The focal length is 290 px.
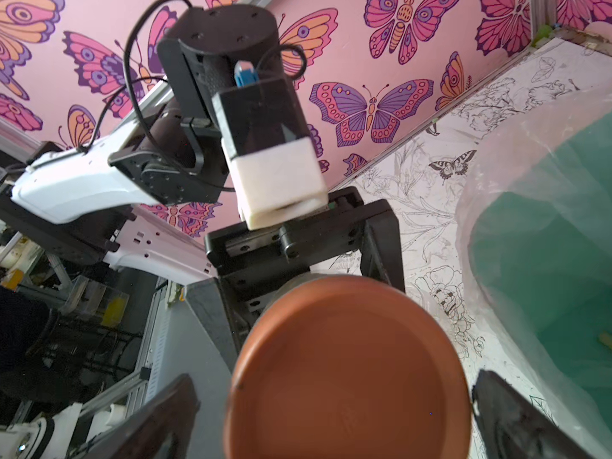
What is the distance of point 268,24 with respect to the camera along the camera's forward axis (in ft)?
0.56

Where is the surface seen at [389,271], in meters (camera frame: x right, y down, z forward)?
(0.050, 0.023, 0.167)

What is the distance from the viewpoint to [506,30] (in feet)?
1.97

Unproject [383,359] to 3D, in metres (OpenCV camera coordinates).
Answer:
(0.025, 0.038, 0.089)

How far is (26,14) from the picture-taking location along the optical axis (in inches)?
20.25

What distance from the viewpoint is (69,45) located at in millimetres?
547

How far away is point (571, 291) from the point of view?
0.978ft

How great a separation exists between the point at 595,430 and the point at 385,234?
0.414 feet

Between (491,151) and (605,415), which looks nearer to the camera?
(491,151)

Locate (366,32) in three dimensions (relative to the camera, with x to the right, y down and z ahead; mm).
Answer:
(125, -376, 574)

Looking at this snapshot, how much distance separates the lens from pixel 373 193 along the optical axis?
0.65 meters

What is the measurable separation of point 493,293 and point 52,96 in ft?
2.58

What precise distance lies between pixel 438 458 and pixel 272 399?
5.6 centimetres

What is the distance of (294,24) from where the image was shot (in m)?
0.56

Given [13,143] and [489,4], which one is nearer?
[489,4]

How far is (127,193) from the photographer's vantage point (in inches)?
10.88

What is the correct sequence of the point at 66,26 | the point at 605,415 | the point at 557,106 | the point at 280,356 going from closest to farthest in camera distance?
the point at 280,356 < the point at 557,106 < the point at 605,415 < the point at 66,26

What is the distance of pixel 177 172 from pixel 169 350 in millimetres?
750

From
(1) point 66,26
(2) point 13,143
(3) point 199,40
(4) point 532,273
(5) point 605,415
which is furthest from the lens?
(2) point 13,143

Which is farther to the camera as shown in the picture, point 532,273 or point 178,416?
point 532,273

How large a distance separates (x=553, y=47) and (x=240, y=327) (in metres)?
0.77

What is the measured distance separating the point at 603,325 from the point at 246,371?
424mm

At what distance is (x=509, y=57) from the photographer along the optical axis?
63.9 centimetres
